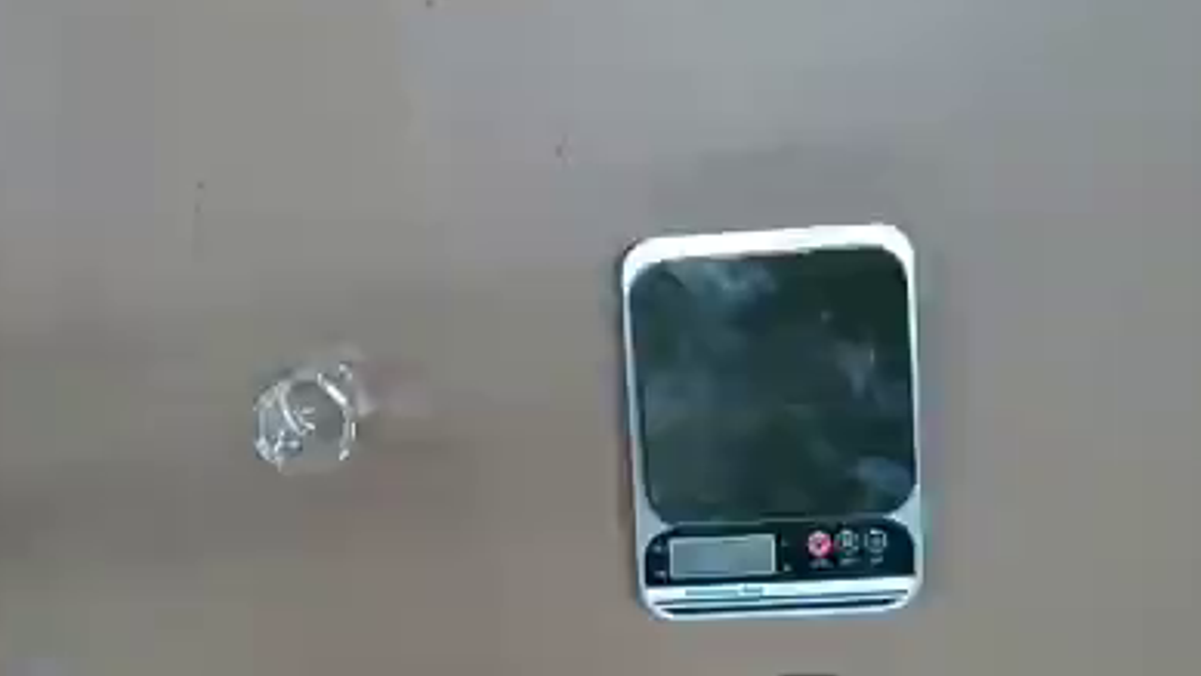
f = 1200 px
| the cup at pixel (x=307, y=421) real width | 65 mm |
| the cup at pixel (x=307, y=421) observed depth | 646 mm |
